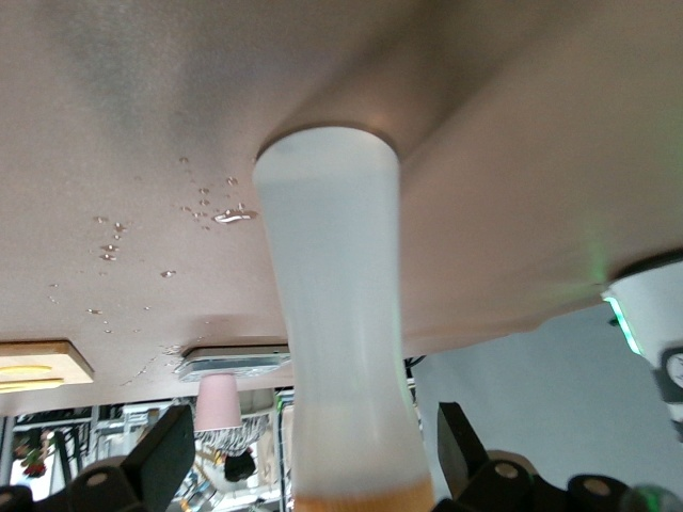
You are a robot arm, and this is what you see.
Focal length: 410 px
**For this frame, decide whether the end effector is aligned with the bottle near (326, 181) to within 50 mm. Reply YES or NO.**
NO

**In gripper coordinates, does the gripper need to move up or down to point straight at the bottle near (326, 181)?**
The gripper should go up.

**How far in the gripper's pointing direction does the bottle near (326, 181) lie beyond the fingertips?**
Estimated 0.010 m.

